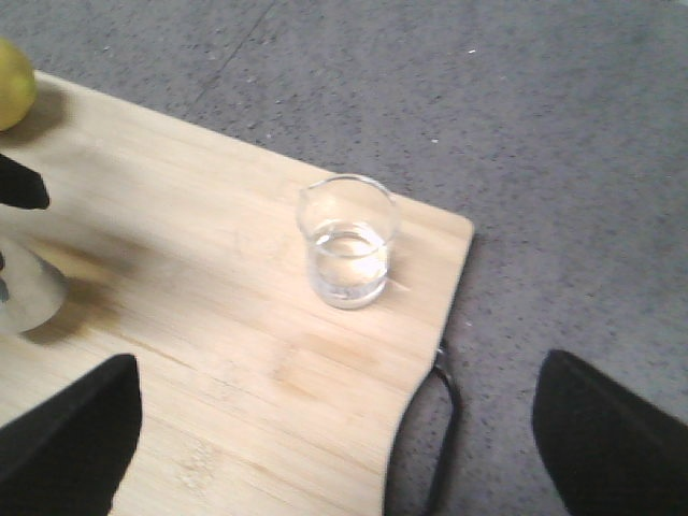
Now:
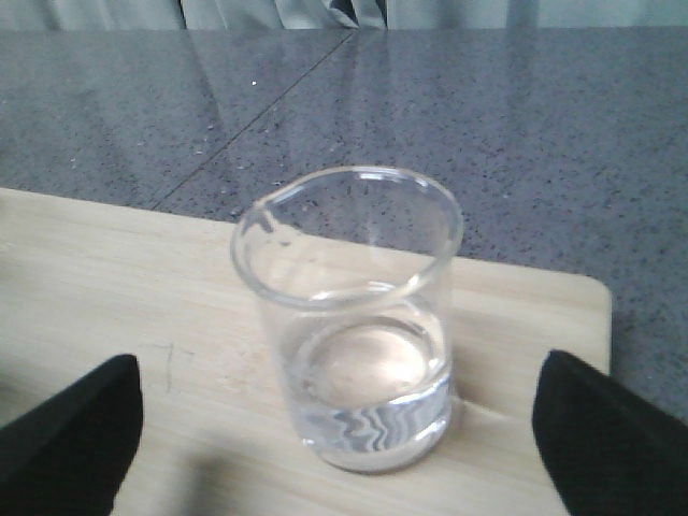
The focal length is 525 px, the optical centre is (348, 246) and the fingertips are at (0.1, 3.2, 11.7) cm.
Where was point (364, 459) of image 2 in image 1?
[341, 303]
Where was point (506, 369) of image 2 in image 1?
[413, 265]
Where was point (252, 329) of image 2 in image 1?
[280, 228]
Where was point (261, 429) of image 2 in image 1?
[292, 284]
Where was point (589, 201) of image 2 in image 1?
[484, 153]
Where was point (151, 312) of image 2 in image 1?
[217, 208]
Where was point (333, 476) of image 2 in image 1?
[328, 309]
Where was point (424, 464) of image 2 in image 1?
[369, 307]
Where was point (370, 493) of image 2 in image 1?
[344, 317]
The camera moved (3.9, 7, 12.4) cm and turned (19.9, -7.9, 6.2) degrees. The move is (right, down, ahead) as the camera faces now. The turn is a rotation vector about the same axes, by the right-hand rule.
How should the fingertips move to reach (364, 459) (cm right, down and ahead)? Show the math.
In image 1: (341, 303)
Lens distortion: small
With the camera's turn undone = (341, 303) rotated by (-19.9, 7.9, -6.2) degrees = (435, 501)
Disparity in x = 435 - 364 = 71 px
Pixels from centre = 435 - 348 = 87 px
Depth = (focal length * move right - pixels from centre * move ahead) / disparity = (525 * 3.9 - 87 * 12.4) / 71 = (2047.5 - 1078.8) / 71 = 968.7 / 71 = 13.6 cm
Right of the camera = (x - centre x) * depth / focal length = (364 - 348) * 13.6 / 525 = 0.4 cm
Down from the camera = (y - centre y) * depth / focal length = (459 - 246) * 13.6 / 525 = 5.5 cm
Offset = (right, down, depth) - fingertips = (0.4, 5.5, 13.6) - (0.1, 3.2, 11.7) = (0.3, 2.3, 1.9) cm
Is that point where the fingertips would close? no
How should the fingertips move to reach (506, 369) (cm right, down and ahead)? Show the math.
In image 1: (413, 265)
Lens distortion: small
With the camera's turn undone = (413, 265) rotated by (-19.9, 7.9, -6.2) degrees = (509, 449)
Disparity in y = 449 - 369 = 80 px
Pixels from centre = 449 - 246 = 203 px
Depth = (focal length * move down - pixels from centre * move ahead) / disparity = (525 * 7 - 203 * 12.4) / 80 = (3675 - 2517.2) / 80 = 1157.8 / 80 = 14.5 cm
Right of the camera = (x - centre x) * depth / focal length = (506 - 348) * 14.5 / 525 = 4.4 cm
Down from the camera = (y - centre y) * depth / focal length = (369 - 246) * 14.5 / 525 = 3.4 cm
Offset = (right, down, depth) - fingertips = (4.4, 3.4, 14.5) - (0.1, 3.2, 11.7) = (4.3, 0.2, 2.8) cm
Is that point where the fingertips would close? no
